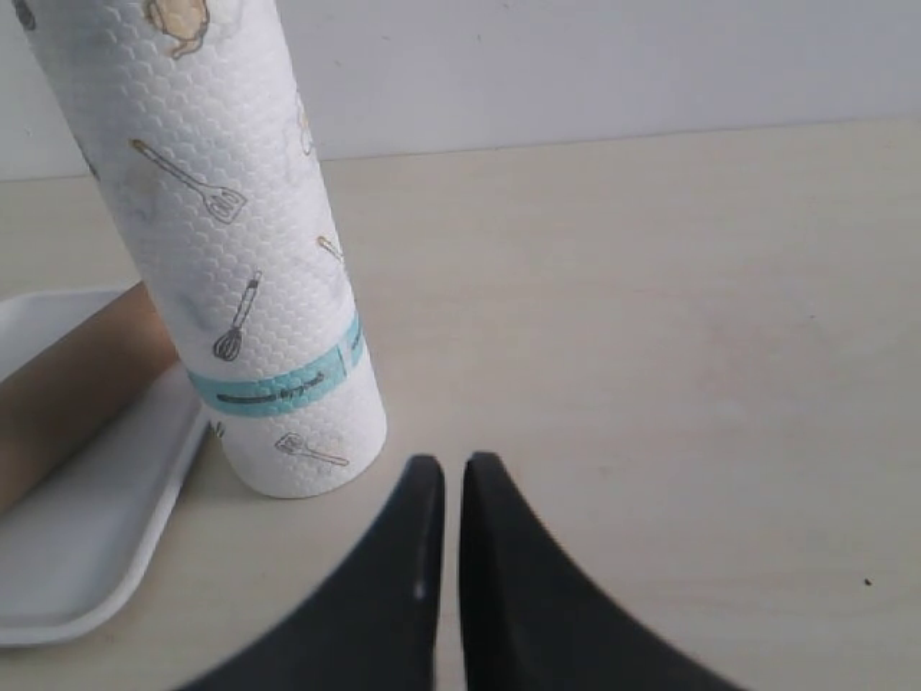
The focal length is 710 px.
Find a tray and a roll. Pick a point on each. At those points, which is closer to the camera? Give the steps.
Tray: pixel (87, 531), depth ~ 34.0 cm
Roll: pixel (230, 238), depth ~ 25.8 cm
Depths: 25.8 < 34.0
Closer to the camera: roll
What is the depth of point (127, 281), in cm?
52.8
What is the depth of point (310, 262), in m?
0.284
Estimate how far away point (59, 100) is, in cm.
23.6
